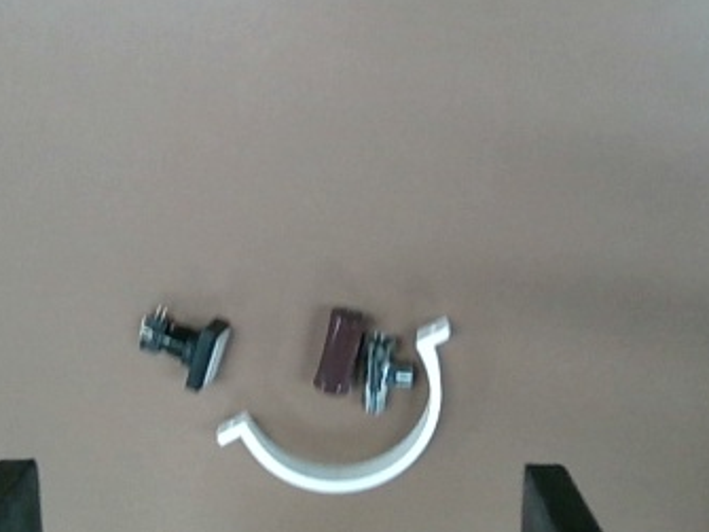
Prompt: Could you estimate how far pixel (411, 484) is from the camera?
Response: 67.1 cm

Prompt: Does pixel (525, 13) appear closer to the camera than pixel (159, 507) in this picture? True or false?
Response: True

Prompt: What's the z-distance of pixel (621, 96) from the camera?
Response: 57.9 cm

Prompt: If you stretched a string from pixel (307, 293) straight to pixel (159, 507), how long would it be?
Response: 22.3 cm

Prompt: What's the spatial distance between pixel (299, 333) and pixel (411, 484)?
Response: 15.4 cm

Prompt: Let me know the depth of pixel (307, 293).
Response: 62.7 cm

